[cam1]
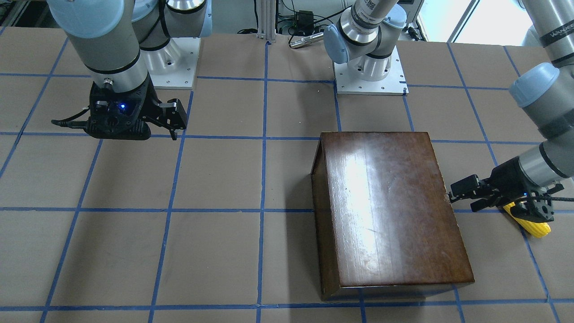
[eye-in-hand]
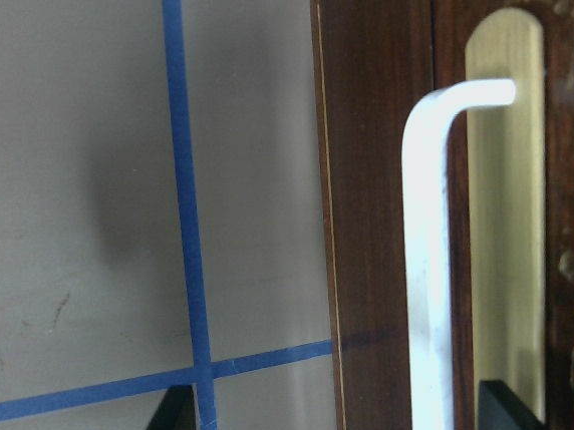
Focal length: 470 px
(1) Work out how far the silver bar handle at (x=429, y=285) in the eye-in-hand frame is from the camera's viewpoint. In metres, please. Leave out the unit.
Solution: 0.135
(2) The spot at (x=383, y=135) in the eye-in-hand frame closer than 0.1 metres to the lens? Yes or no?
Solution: No.
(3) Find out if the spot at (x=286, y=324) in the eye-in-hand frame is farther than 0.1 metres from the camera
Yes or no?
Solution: Yes.
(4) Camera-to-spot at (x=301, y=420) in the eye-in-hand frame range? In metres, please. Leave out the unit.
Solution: 0.296
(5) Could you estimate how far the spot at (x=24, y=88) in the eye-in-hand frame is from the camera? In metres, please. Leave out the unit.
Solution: 0.234
